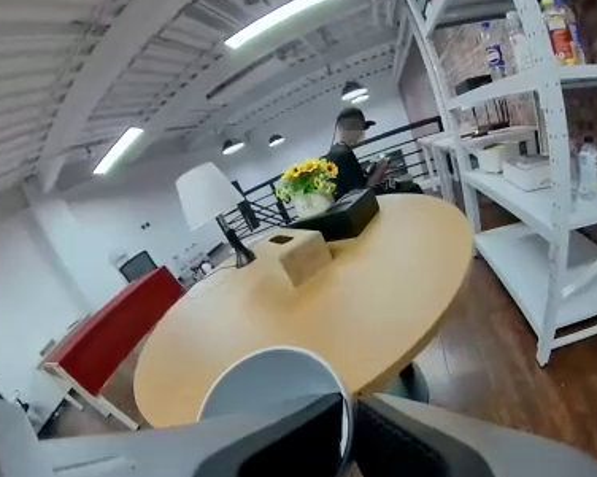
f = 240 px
Would the spot at pixel (513,118) be farther from the viewpoint than the spot at pixel (413,307)? (yes/no) -> yes
Say how far the spot at pixel (513,118) is from the spot at pixel (184,331). (Unit: cm) A rough figure will do. Leave out the unit. -> 224
what depth is the spot at pixel (184,331) at
(Unit: cm) A rough figure will do. Leave out the unit. -> 59
What's the straight distance from the spot at pixel (553,426) over to the spot at pixel (397,309) (cm)? A rough figure will do. Leave out the unit. -> 80
how far between the spot at pixel (413,307) and the spot at pixel (496,344)
(Unit: cm) A rough figure will do. Leave out the unit. -> 89
Figure out the depth difference between the spot at pixel (496,344) and the closer spot at pixel (553,426)
(Unit: cm) A rough figure will do. Leave out the unit. -> 40
From the camera, how far is the spot at pixel (494,371) (cm)? A rough figure will do. Leave out the unit. -> 64
